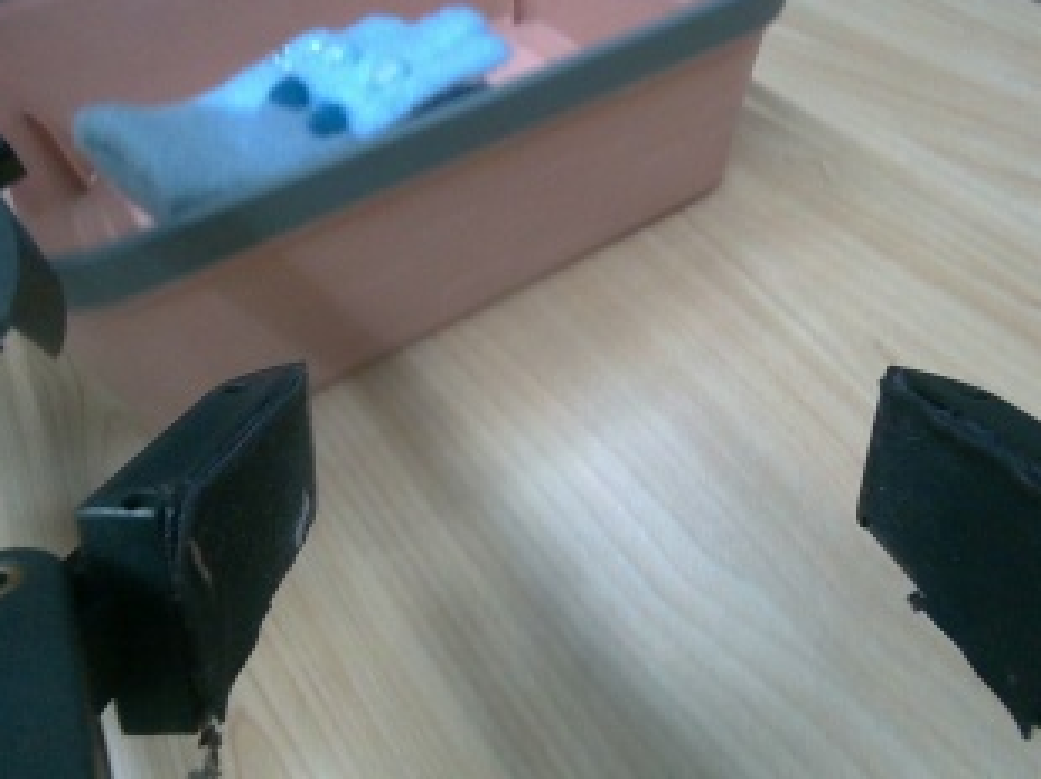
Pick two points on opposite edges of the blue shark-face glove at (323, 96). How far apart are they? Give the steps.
Actual size ≈ 12.8 cm
Endpoints: (103, 172), (497, 37)
Apparent size = √((497 − 103)² + (172 − 37)²) = 416 px
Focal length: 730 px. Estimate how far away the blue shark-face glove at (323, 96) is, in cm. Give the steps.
Distance = focal length × actual size / apparent size = 730 × 12.8 / 416 = 22.5 cm
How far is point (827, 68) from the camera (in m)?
0.350
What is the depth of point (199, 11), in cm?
31.3
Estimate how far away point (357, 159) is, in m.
0.185
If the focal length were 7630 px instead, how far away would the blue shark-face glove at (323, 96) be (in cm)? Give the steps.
Distance = focal length × actual size / apparent size = 7630 × 12.8 / 416 = 234.8 cm
